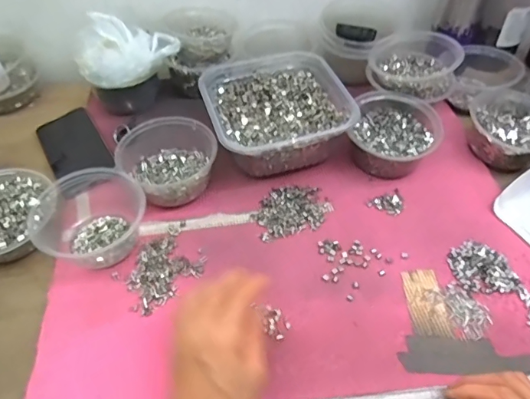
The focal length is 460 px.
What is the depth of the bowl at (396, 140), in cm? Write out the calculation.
Edge pixels: (347, 134), (444, 134)
Actual size ≈ 12.1 cm
Apparent size = 444 − 347 = 97 px
Depth = focal length × actual size ÷ apparent size = 460 × 12.1 ÷ 97 = 57.4 cm
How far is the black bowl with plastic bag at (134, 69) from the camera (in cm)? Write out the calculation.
Edge pixels: (86, 13), (180, 45)
Actual size ≈ 13.9 cm
Apparent size = √((180 − 86)² + (45 − 13)²) = 99 px
Depth = focal length × actual size ÷ apparent size = 460 × 13.9 ÷ 99 = 64.6 cm
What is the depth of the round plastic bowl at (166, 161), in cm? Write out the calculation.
Edge pixels: (114, 157), (216, 157)
Actual size ≈ 12.2 cm
Apparent size = 216 − 114 = 102 px
Depth = focal length × actual size ÷ apparent size = 460 × 12.2 ÷ 102 = 55.0 cm
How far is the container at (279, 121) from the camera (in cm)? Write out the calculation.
Edge pixels: (213, 129), (352, 97)
Actual size ≈ 18.6 cm
Apparent size = √((352 − 213)² + (129 − 97)²) = 143 px
Depth = focal length × actual size ÷ apparent size = 460 × 18.6 ÷ 143 = 59.8 cm
